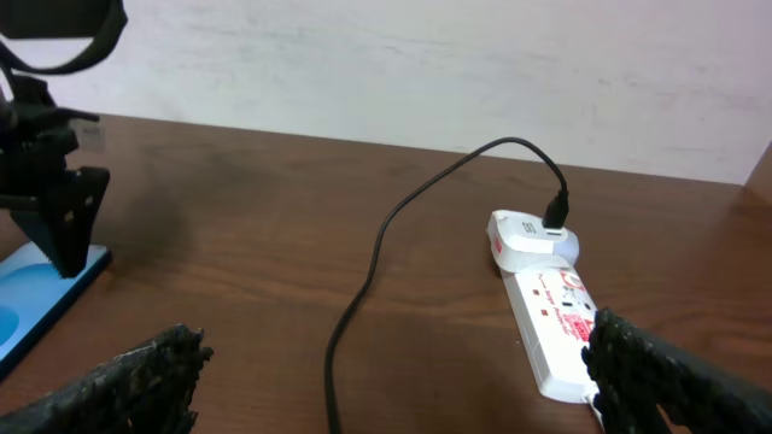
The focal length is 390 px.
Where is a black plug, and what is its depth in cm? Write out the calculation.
Pixel: (556, 212)
Endpoints: (550, 228), (565, 189)
Apparent size = √((565 - 550)² + (228 - 189)²) = 42 px
Actual size ≈ 4.0 cm
Distance = focal length × actual size / apparent size = 390 × 4.0 / 42 = 37.1 cm
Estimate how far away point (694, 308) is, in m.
0.360
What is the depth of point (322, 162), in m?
0.535
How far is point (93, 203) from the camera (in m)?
0.262
